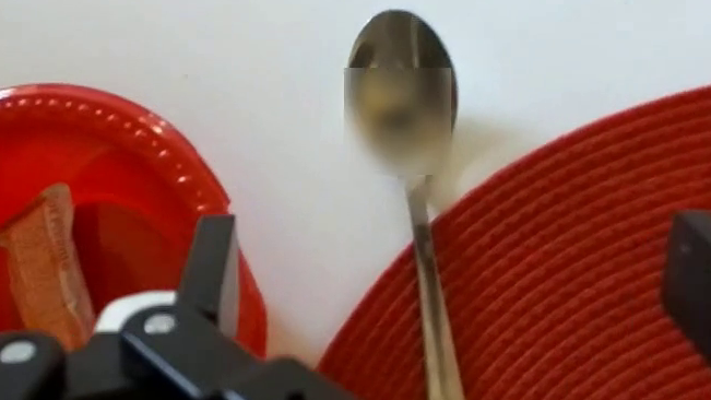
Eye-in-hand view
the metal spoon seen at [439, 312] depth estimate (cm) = 26.6
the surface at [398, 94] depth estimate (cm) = 25.5
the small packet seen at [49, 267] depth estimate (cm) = 28.4
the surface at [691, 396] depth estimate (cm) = 26.2
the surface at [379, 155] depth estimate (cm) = 27.3
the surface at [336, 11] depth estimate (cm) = 28.2
